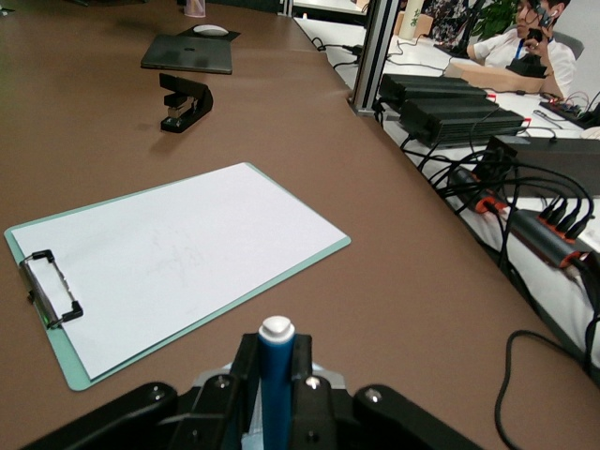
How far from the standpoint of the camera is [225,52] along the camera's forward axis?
3.300ft

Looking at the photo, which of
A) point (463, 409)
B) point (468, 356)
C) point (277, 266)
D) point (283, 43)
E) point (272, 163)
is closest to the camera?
point (463, 409)

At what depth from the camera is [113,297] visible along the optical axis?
1.071 feet

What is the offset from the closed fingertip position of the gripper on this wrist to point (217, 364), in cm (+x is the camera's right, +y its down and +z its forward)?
(-5.8, 5.2, 13.0)

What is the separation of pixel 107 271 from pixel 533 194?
65.0cm

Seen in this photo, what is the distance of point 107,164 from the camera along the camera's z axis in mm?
502

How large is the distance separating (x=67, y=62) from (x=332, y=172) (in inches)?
26.83

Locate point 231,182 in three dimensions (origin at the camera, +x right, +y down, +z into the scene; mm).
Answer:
(-99, -62, 506)

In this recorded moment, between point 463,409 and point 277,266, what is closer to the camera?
point 463,409

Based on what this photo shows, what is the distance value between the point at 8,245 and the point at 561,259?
63.4cm

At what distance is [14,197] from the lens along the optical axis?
1.379 feet

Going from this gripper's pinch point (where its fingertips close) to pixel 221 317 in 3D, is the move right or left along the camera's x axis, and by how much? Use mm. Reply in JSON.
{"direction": "left", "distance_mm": 63}

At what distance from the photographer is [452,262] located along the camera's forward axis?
438mm

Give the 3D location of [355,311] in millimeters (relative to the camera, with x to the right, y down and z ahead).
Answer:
(53, 84, 358)

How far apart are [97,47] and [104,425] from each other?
108.8cm

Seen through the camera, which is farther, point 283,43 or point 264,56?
point 283,43

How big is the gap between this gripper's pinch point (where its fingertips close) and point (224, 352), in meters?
0.156

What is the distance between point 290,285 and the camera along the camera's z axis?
373mm

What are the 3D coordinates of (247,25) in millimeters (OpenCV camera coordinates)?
(-218, -792, 1419)

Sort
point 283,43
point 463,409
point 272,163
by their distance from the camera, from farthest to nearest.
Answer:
point 283,43 > point 272,163 > point 463,409

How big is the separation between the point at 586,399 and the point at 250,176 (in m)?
0.446

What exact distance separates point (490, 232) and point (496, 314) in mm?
172

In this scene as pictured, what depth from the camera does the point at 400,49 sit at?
1485 mm

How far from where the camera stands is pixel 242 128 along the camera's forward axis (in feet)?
2.149

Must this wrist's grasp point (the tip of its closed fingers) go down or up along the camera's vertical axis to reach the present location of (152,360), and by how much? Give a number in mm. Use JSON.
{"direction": "down", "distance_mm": 47}

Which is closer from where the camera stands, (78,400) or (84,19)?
(78,400)

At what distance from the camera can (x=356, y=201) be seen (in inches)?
20.35
